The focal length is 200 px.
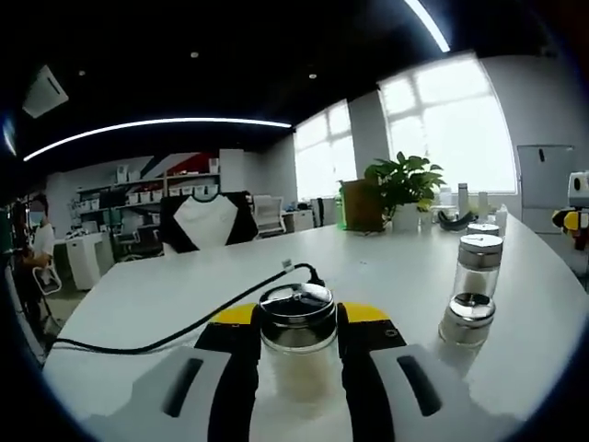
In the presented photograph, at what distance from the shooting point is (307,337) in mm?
93

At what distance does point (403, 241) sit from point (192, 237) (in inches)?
34.49

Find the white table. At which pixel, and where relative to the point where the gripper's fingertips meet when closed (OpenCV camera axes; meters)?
[386, 276], offset (0.187, 0.073, 0.247)

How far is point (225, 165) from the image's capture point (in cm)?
470.2

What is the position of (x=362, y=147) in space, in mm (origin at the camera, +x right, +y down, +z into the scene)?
(969, -1112, 2796)

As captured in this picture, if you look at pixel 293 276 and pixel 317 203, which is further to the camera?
pixel 317 203

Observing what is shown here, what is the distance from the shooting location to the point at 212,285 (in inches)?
15.25

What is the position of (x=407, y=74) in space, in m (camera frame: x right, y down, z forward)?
(1.526, -2.064, 1.870)

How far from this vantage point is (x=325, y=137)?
351.0 cm

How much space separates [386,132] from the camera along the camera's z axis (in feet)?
7.866

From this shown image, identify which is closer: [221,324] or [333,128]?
[221,324]

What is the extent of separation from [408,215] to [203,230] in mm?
932

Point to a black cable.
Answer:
[188, 331]

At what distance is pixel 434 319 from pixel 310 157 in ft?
13.167

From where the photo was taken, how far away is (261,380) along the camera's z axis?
14.1cm

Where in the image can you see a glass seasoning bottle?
(296, 348)

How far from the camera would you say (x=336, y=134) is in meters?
3.272

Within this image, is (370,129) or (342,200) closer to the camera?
(342,200)

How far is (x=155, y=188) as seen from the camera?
12.141 feet

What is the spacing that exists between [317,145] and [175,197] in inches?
132.44
